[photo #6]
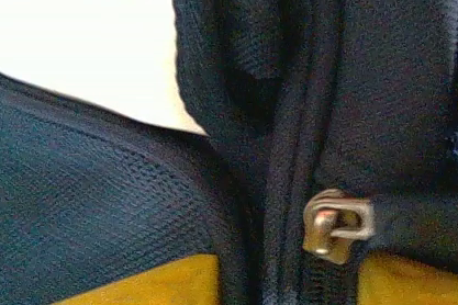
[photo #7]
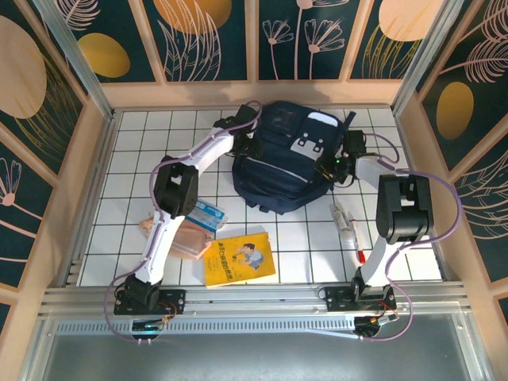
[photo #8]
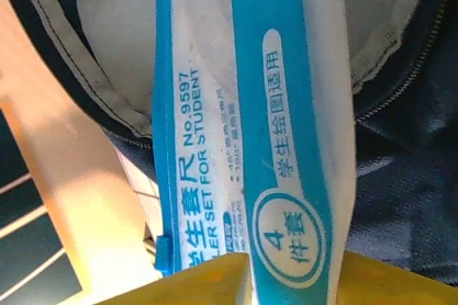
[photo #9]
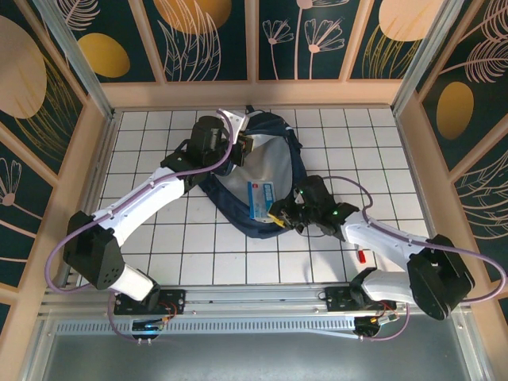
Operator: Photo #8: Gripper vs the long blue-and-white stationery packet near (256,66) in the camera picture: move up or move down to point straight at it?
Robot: up
